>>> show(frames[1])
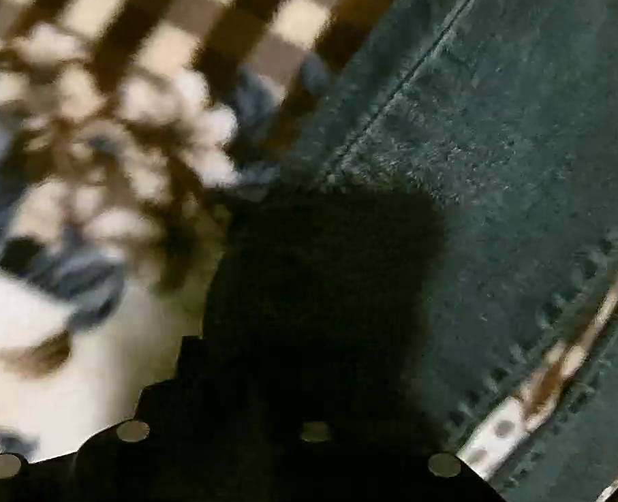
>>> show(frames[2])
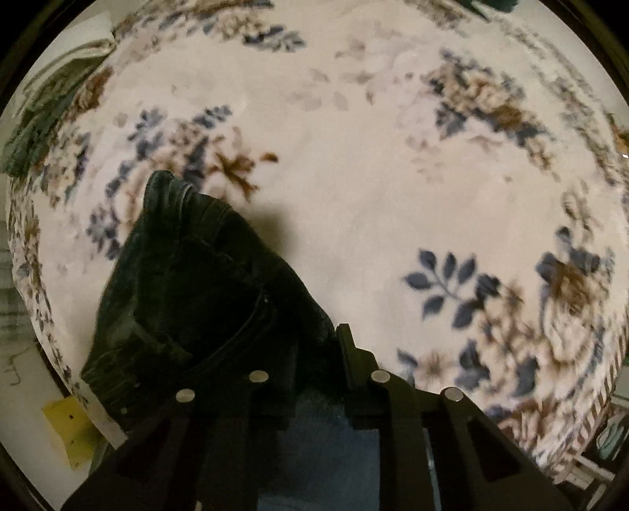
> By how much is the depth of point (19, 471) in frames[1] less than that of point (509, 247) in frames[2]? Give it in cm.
10.8
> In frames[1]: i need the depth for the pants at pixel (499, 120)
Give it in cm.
11.5
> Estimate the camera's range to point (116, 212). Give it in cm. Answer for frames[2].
18.1
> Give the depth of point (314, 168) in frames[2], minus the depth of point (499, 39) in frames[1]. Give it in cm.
6.8
